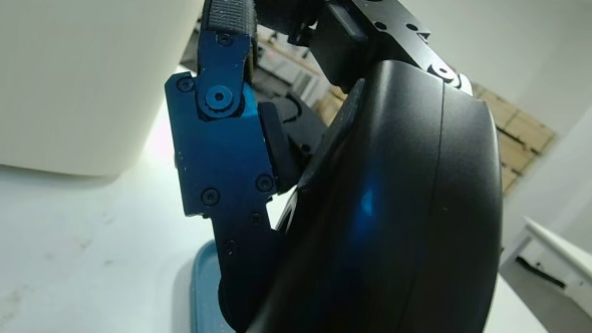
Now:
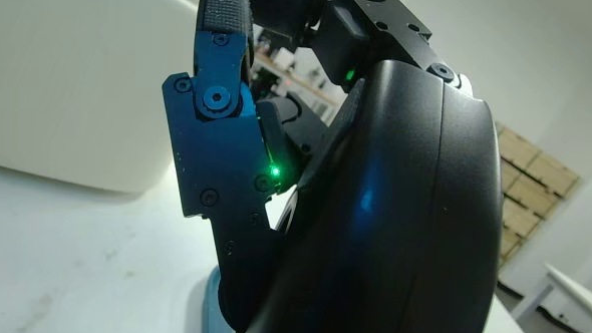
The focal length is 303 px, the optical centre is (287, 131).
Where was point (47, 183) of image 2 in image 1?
[8, 171]
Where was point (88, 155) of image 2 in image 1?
[50, 139]
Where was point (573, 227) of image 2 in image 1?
[549, 181]
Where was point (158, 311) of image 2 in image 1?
[141, 298]
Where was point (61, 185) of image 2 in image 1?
[24, 172]
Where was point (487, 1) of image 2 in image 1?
out of view
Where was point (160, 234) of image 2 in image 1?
[139, 217]
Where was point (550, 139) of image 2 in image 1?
[528, 99]
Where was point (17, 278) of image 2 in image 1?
out of view
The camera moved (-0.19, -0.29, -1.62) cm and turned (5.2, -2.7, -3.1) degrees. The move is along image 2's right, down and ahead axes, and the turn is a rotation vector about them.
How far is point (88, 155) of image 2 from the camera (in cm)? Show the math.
Match in image 1: (50, 139)
Lens distortion: small
With the camera's turn undone = (50, 139) rotated by (-5.2, 2.7, 3.1) degrees = (70, 154)
Disparity in x = 70 - 88 = -18 px
Pixels from centre = 70 - 287 = -217 px
Depth = (focal length * move right - pixels from centre * move ahead) / disparity = (303 * (-0.19) - (-217) * (-1.62)) / (-18) = (-57.57 - 351.54) / (-18) = -409.11 / (-18) = 22.7 cm
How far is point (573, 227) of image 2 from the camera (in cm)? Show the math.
Match in image 1: (549, 181)
Lens distortion: small
With the camera's turn undone = (549, 181) rotated by (-5.2, 2.7, 3.1) degrees = (577, 228)
Disparity in x = 577 - 573 = 4 px, too small to triangulate
Estimated depth: about 265.7 cm
